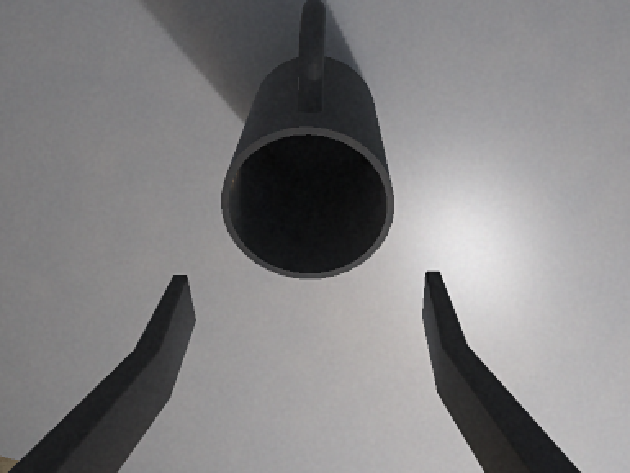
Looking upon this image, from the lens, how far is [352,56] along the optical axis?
293mm

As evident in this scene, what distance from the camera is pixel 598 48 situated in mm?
287

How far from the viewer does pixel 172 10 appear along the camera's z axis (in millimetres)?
284

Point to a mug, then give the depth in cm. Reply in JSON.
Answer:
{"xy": [310, 179], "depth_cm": 31.6}

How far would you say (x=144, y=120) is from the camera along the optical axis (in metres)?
0.316

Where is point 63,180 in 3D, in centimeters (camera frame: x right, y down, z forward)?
(-14.9, -3.3, 33.7)

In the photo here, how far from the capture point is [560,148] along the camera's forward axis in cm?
31.8

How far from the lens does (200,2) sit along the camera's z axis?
11.08 inches

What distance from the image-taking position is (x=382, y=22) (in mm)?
284

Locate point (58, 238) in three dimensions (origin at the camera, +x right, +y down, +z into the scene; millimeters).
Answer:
(-162, 1, 359)

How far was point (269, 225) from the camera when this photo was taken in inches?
10.24
